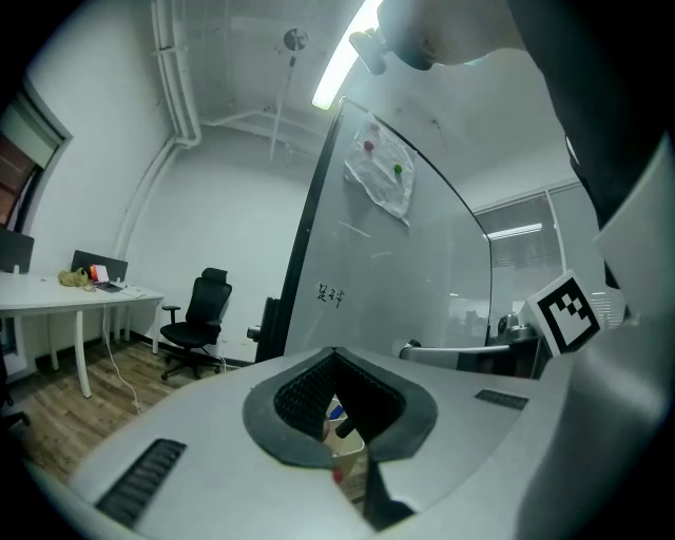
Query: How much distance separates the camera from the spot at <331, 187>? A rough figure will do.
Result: Roughly 28 cm from the viewpoint.
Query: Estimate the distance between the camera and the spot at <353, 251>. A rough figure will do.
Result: About 29 cm.
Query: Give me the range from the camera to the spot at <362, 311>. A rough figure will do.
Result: 29 cm, roughly.
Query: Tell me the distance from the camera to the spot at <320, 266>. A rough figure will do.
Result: Looks like 26 cm.
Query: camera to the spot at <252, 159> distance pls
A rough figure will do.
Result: I'd estimate 194 cm.
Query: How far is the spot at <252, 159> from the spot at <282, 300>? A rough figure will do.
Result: Best guess: 268 cm.
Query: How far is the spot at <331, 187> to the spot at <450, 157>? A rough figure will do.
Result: ~285 cm
